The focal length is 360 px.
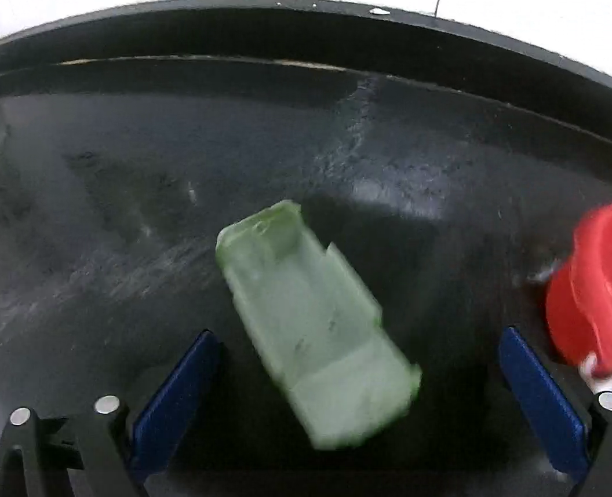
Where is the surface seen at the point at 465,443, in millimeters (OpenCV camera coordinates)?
(53, 69, 101)

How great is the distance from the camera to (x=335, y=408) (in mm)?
86

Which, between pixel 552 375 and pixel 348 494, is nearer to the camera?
pixel 552 375

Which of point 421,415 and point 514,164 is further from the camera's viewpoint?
point 514,164

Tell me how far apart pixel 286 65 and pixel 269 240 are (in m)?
0.139

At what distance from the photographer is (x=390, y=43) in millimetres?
175

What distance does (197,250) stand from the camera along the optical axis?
0.142 metres

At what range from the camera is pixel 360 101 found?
182mm

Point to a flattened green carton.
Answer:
[317,326]

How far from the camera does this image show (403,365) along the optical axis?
0.091 metres

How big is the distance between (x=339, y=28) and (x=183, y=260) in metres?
0.151

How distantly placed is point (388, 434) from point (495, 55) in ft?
0.643

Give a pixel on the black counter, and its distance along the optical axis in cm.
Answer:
(123,201), 15.6 cm

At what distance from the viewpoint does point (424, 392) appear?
11.2 centimetres

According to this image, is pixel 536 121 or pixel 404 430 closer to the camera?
pixel 404 430

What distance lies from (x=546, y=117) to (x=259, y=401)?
0.224 meters

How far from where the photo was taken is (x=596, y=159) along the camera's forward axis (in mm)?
160

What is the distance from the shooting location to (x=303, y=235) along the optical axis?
0.393ft

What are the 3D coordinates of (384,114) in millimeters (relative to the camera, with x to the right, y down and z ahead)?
(40, -71, 176)
